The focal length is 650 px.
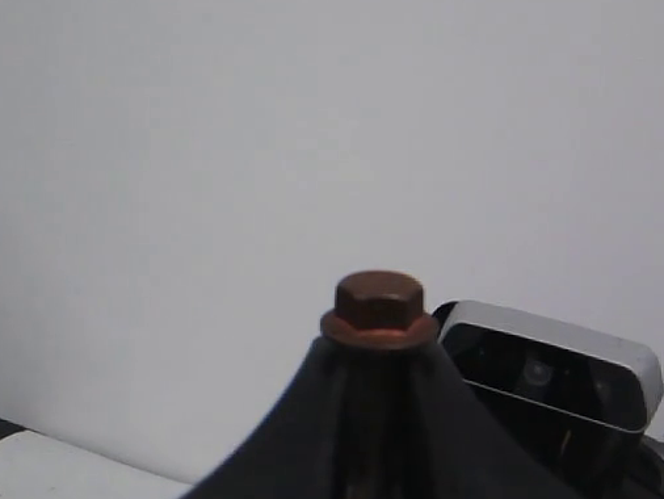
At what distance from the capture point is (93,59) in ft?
2.15

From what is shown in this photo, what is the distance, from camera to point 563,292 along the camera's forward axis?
62.2cm

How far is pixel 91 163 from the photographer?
2.270ft

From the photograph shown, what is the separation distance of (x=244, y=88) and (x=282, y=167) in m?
0.09

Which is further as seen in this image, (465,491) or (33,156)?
(33,156)

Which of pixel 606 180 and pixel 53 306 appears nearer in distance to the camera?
pixel 606 180

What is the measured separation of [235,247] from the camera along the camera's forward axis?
2.245 ft

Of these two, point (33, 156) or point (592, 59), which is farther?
point (33, 156)

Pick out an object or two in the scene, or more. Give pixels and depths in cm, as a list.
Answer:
- rust-coloured bolt [378,310]: 10.6 cm

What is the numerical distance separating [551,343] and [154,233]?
54.8 centimetres

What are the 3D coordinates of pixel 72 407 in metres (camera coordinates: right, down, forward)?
(-0.302, 0.184, 0.794)

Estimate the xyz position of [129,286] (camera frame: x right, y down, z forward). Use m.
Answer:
(-0.221, 0.040, 0.727)

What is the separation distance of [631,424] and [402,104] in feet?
1.42

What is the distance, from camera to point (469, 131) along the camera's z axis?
593mm

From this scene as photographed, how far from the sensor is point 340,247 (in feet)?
2.16

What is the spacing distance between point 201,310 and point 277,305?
0.284 ft

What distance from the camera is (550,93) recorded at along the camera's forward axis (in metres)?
0.57

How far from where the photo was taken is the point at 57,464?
0.79 metres
